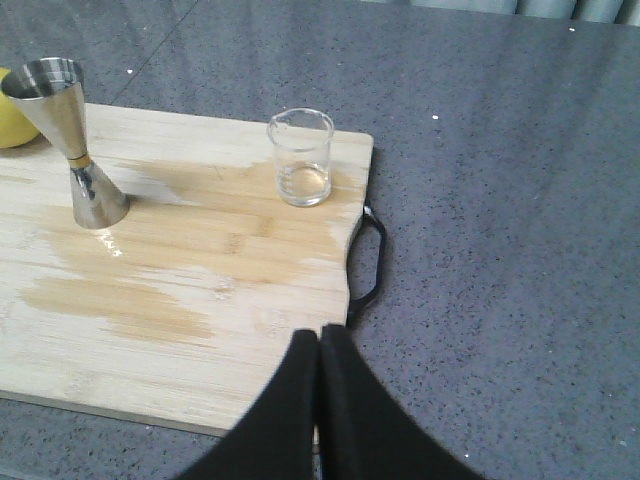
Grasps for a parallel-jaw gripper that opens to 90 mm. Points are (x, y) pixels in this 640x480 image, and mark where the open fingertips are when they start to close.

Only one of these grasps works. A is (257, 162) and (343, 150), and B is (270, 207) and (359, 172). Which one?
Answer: A

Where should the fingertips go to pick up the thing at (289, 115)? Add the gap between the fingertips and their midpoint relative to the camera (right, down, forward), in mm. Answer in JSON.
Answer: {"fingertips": [[255, 160], [347, 157]], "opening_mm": 71, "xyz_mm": [-17, -54, 376]}

